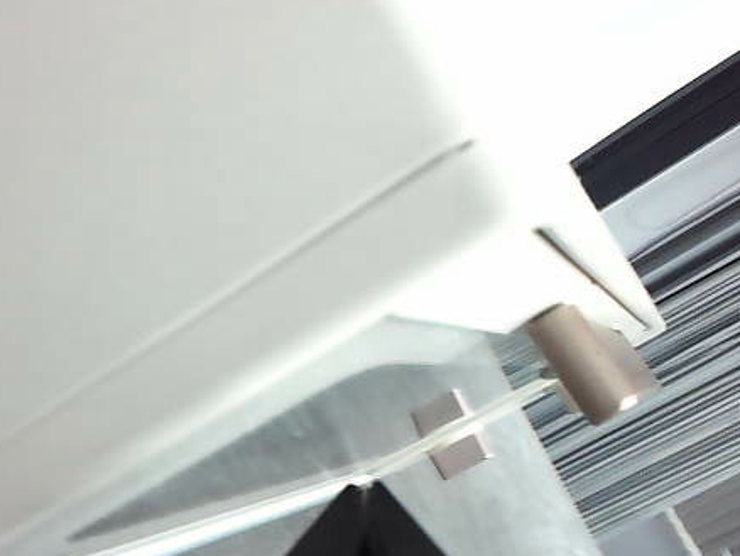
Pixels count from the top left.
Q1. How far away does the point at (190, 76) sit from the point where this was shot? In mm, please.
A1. Somewhere near 113 mm.

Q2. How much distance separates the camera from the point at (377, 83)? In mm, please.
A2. Estimated at 102 mm.

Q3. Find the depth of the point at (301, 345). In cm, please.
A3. Its depth is about 10.4 cm.

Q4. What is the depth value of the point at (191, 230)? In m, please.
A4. 0.110 m.

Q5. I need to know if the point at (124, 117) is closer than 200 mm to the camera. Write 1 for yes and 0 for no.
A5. 1

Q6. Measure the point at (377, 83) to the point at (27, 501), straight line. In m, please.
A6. Around 0.083 m.

